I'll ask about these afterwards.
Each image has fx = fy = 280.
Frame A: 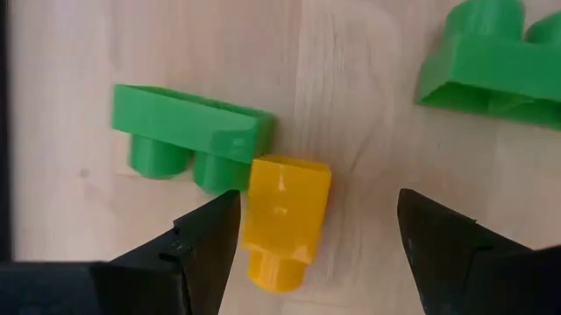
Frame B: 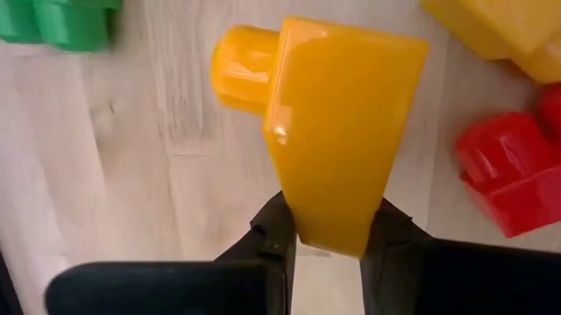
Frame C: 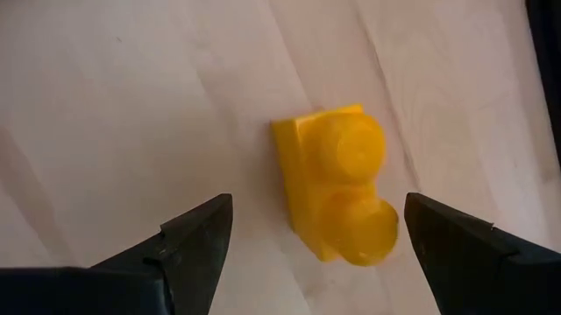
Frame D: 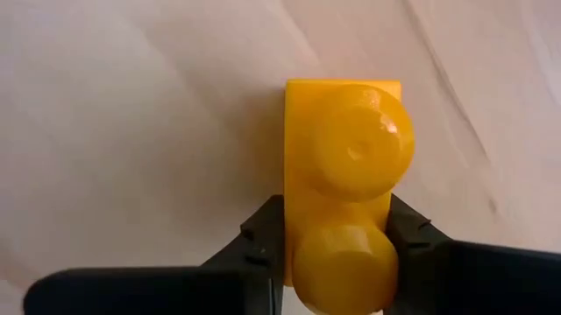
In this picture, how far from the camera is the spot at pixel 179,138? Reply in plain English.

Roughly 104 mm.

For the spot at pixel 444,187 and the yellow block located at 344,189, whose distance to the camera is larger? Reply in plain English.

The spot at pixel 444,187 is further away.

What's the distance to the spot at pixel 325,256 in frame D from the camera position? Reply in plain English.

It's about 69 mm away.

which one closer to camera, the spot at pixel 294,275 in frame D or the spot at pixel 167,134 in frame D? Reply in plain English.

The spot at pixel 294,275 in frame D is closer.

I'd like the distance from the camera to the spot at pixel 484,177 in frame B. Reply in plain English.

Estimated at 106 mm.

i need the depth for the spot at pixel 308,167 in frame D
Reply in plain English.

Approximately 76 mm.

